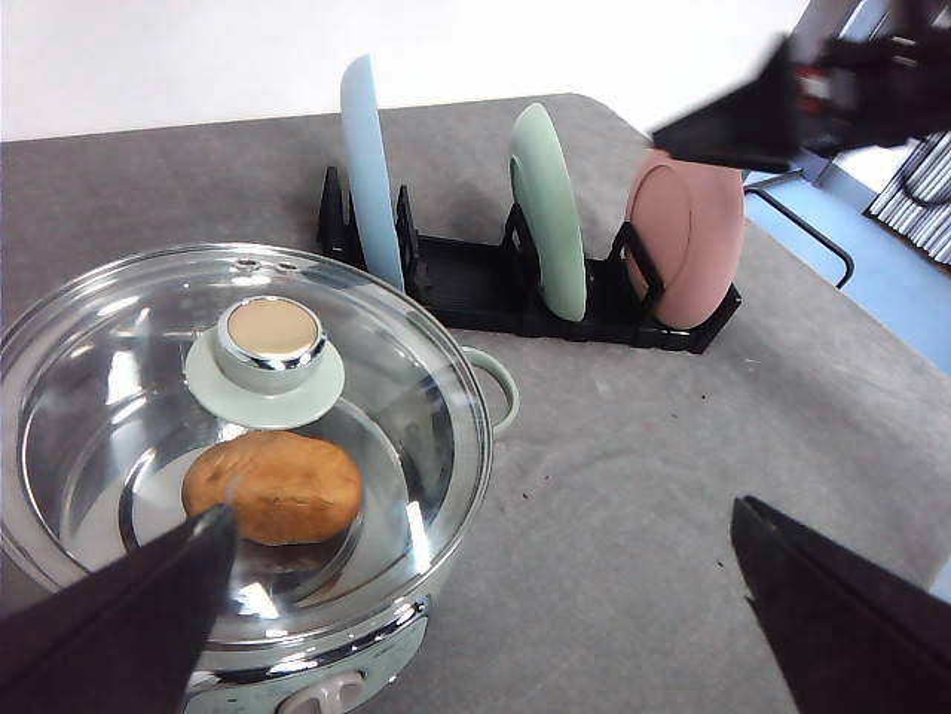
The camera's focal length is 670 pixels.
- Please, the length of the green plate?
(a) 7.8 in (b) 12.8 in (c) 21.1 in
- (a)
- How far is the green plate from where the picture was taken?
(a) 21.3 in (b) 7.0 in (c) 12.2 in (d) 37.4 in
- (a)
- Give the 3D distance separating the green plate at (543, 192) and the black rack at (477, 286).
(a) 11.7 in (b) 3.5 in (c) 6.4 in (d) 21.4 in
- (c)
